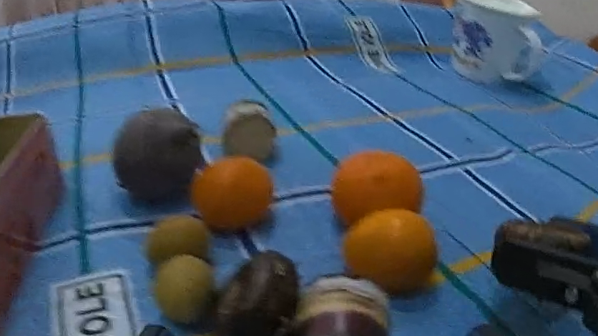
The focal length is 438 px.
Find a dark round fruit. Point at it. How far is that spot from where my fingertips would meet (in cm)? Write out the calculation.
Where the fingertips would meet: at (317, 328), depth ~ 13.1 cm
Dark round fruit: at (259, 306), depth ~ 13.7 cm
Forward = object depth - fingertip depth = 13.7 - 13.1 = 0.6 cm
Right of the fingertips ~ -1.9 cm
Down from the fingertips ~ -0.6 cm
Straight-line distance = sqrt(forward**2 + right**2 + down**2) = sqrt(0.6**2 + (-1.9)**2 + (-0.6)**2) = 2.1 cm
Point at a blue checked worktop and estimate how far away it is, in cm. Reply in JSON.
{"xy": [474, 127], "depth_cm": 33.0}
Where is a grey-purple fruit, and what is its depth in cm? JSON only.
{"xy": [156, 163], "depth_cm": 20.5}
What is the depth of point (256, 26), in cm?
42.7
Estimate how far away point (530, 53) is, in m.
0.432
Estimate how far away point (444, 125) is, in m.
0.330
